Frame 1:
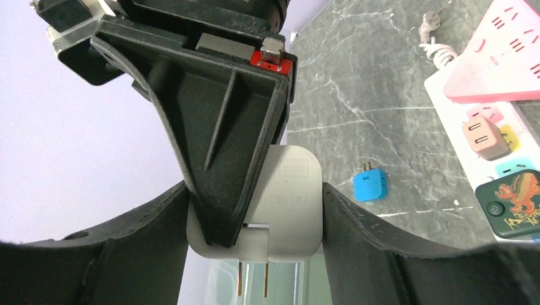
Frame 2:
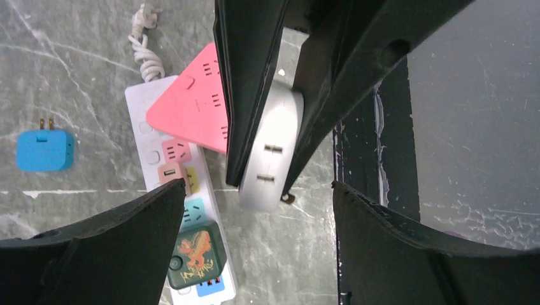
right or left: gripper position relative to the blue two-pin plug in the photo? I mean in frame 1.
left
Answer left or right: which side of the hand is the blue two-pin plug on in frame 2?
left
